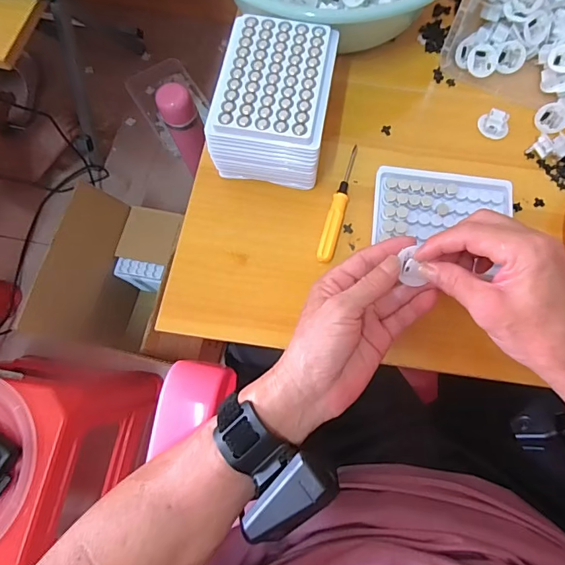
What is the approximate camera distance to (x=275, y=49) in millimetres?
351

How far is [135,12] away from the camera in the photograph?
0.895m

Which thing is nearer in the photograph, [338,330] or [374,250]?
[338,330]

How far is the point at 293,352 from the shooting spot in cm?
31.4

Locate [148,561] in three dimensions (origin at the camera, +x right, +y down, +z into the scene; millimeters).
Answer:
(-84, 178, 300)

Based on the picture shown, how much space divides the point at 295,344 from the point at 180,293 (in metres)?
0.134

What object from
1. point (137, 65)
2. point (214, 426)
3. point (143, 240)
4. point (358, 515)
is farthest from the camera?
point (137, 65)

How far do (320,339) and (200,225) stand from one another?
0.177 m

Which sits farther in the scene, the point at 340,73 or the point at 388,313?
the point at 340,73

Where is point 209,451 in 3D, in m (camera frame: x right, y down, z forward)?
(-0.049, 0.116, 0.314)

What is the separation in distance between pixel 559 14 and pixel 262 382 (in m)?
0.468

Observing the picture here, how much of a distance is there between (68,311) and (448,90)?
25.86 inches

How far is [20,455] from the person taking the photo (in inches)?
22.36

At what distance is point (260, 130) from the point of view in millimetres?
337

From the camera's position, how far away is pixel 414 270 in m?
0.320

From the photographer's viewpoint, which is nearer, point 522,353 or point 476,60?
point 522,353

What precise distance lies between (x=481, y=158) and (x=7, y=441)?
0.643 metres

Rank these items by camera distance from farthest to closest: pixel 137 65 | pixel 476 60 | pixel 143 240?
pixel 137 65
pixel 143 240
pixel 476 60

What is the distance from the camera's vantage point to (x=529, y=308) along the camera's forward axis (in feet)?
0.836

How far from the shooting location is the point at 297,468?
291mm

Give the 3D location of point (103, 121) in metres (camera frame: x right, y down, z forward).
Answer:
(-0.409, -0.377, 0.988)

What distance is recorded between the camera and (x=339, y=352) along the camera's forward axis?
0.306 m

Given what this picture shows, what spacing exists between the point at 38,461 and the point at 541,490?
1.871 feet
